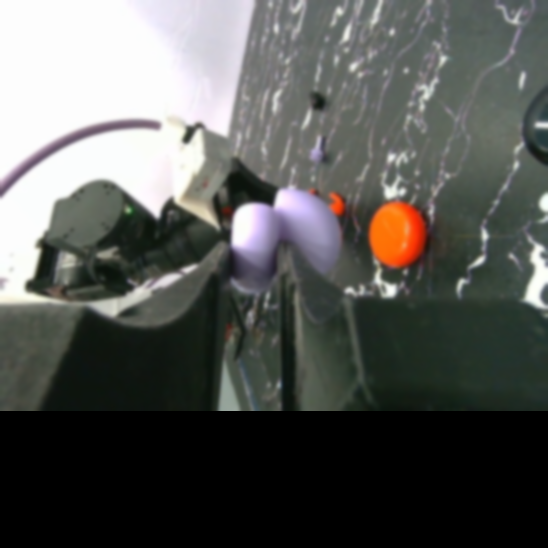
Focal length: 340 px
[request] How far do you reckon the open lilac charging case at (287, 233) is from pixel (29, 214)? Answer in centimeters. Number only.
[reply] 81.5
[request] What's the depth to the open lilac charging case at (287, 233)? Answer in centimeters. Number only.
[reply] 15.0
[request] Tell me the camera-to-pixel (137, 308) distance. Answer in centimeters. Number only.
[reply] 7.4
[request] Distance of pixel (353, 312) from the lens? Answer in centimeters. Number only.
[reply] 3.9
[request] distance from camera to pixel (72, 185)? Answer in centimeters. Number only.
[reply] 75.3
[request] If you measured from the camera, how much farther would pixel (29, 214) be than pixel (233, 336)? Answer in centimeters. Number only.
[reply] 15.0
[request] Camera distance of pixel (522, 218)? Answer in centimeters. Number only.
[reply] 18.8
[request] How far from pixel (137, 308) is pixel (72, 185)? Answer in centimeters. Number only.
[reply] 80.5
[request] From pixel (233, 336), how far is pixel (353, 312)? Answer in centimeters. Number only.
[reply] 60.3
